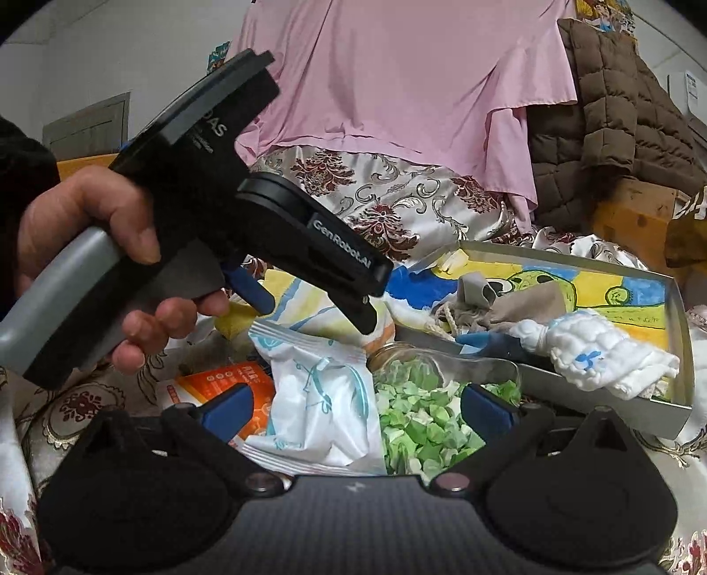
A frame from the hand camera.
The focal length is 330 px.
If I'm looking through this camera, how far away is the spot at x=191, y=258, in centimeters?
14.6 cm.

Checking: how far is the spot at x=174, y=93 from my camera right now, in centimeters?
104.5 cm.

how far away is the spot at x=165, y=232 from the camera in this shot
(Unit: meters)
0.128 m.

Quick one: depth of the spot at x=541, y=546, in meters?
0.034 m.

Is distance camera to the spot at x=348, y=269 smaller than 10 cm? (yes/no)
No.

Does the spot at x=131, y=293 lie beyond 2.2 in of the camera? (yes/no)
Yes.

